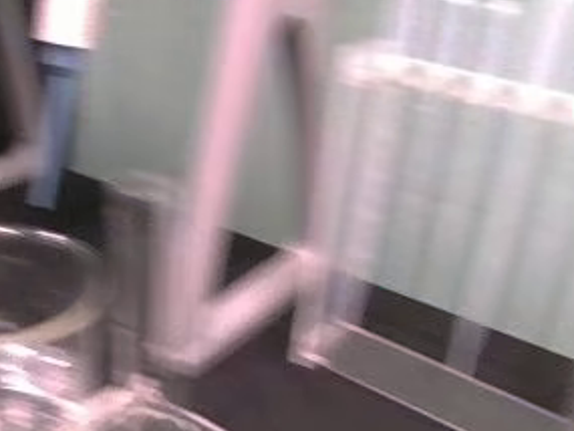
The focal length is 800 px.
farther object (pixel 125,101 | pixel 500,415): pixel 125,101
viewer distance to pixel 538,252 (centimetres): 84.1
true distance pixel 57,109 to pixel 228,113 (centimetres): 11.8
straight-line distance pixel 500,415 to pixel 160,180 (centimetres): 68.2
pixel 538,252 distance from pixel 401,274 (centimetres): 15.2
